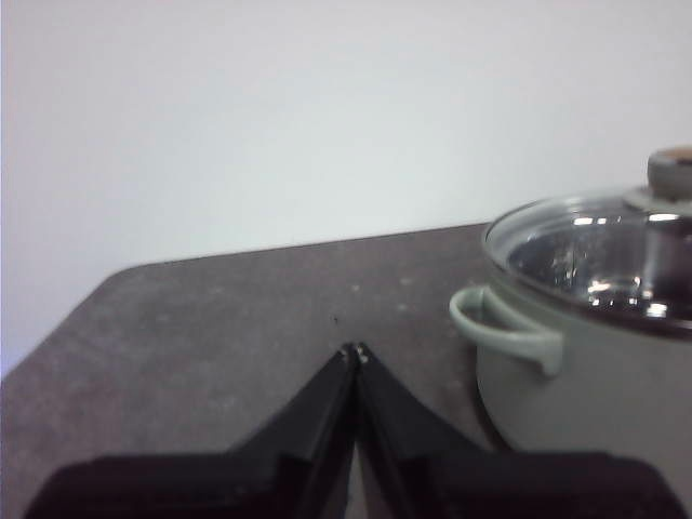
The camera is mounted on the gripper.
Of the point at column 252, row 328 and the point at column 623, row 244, the point at column 623, row 244 is higher.
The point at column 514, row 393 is 69 millimetres above the tabletop.
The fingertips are 185 millimetres off the tabletop.
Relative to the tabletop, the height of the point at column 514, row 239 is 131 millimetres.
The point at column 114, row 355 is 0 millimetres above the tabletop.
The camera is 256 millimetres above the tabletop.
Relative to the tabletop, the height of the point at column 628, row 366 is 118 millimetres.
